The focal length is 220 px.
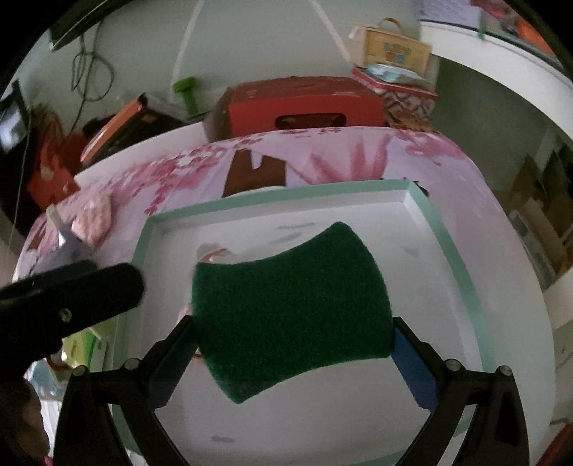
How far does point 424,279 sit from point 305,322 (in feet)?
0.450

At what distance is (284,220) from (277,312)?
5.41 inches

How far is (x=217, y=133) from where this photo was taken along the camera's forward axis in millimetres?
393

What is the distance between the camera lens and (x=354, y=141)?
0.303m

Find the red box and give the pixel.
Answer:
(305,104)

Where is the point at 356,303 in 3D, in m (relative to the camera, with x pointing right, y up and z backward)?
(0.030, -0.023, -0.096)

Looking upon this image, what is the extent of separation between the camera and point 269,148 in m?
0.309

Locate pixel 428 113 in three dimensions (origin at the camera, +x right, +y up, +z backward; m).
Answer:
(0.375, 0.379, -0.422)

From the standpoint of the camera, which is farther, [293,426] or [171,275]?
[171,275]

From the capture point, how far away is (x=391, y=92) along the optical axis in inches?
15.20

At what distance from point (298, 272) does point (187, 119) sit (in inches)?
21.83

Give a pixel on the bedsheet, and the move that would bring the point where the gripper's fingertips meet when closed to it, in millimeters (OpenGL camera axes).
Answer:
[448,168], offset (244, 167, -129)

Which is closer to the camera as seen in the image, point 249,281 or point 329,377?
point 249,281

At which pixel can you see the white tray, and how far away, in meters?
(448, 243), 0.161 meters

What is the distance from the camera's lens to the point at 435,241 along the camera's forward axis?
177mm

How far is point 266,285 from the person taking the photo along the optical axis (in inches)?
3.96

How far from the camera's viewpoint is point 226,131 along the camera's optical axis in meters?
0.422

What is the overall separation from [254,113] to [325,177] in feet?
0.829

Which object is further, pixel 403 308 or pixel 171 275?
pixel 171 275

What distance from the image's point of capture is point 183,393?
0.133 m

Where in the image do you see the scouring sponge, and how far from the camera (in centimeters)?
[291,314], 9.5 centimeters
